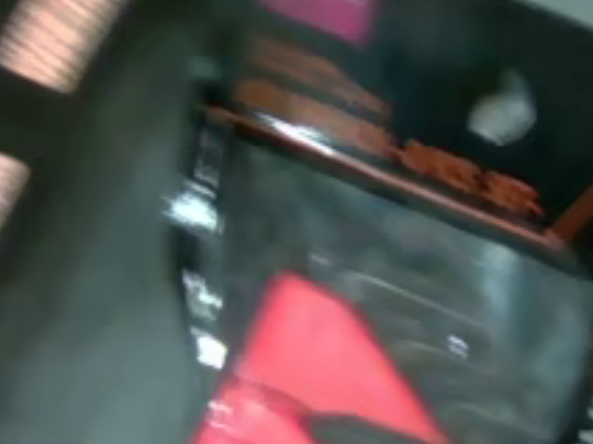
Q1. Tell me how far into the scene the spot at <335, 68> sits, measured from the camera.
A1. 14.3 centimeters.

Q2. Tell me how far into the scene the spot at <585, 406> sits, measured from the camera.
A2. 13.3 centimeters.

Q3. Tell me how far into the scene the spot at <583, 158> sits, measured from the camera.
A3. 13.3 centimeters.

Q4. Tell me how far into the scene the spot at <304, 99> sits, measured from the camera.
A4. 14.5 centimeters.

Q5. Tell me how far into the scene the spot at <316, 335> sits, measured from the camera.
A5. 14.4 centimeters.

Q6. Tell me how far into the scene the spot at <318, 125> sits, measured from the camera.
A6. 14.4 centimeters.

